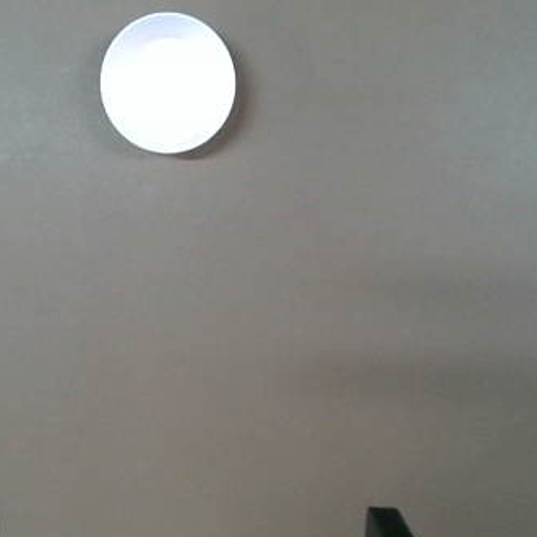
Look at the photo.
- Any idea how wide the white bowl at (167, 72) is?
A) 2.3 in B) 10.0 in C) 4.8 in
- C)
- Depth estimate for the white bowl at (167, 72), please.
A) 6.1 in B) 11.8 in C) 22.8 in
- C)
